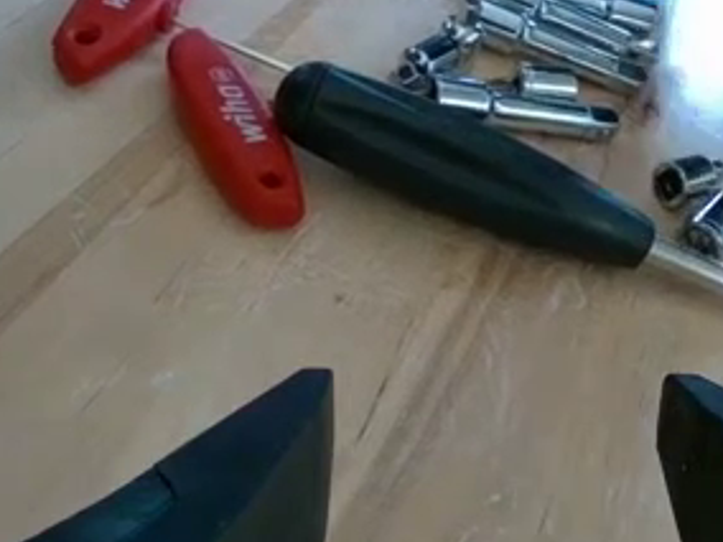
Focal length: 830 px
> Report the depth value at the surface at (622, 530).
approx. 8.0 in
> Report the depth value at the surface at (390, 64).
approx. 11.6 in
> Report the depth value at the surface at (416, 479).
approx. 7.9 in
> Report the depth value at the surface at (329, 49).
approx. 11.6 in
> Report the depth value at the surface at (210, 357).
approx. 8.3 in
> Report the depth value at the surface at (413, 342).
approx. 8.9 in
